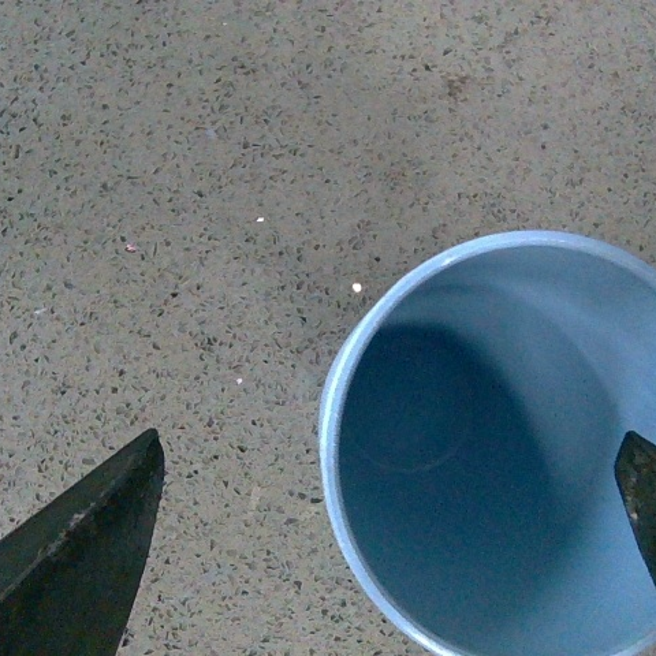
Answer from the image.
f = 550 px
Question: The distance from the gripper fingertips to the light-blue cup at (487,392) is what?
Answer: Roughly 100 millimetres.

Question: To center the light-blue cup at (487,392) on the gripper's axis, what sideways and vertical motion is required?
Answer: Right by 44 millimetres / down by 44 millimetres.

